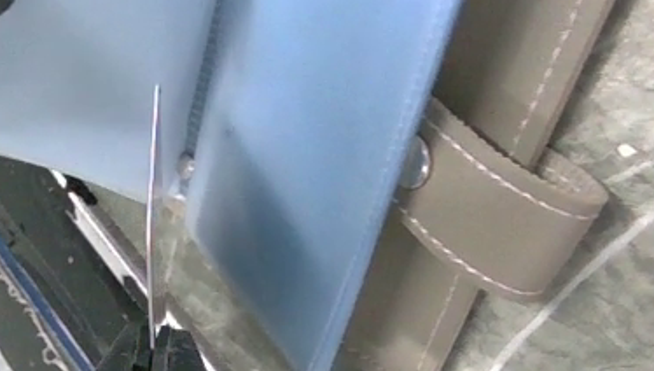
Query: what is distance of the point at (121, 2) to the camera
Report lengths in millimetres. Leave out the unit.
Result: 155
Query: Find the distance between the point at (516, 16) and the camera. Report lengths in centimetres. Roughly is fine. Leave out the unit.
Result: 13
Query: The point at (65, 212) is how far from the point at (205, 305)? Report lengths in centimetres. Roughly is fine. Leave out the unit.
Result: 7
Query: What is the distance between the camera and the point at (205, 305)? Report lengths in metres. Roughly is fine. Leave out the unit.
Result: 0.21
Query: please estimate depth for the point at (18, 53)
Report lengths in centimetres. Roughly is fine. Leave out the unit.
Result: 16
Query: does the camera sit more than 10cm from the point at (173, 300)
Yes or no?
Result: yes
